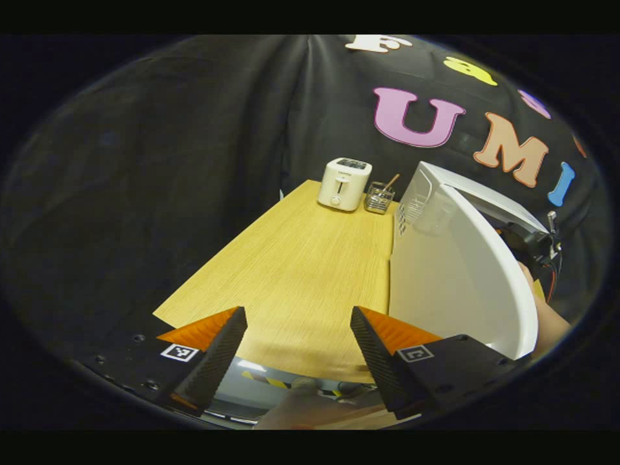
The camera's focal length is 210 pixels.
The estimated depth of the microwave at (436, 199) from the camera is 29.4 cm.
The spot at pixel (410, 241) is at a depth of 36.2 cm.
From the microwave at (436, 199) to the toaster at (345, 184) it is 29.3 cm.
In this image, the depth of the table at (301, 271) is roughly 37.4 cm.
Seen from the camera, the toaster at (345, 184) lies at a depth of 54.9 cm.
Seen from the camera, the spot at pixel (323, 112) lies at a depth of 63.2 cm.
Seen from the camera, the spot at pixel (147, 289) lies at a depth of 37.3 cm.
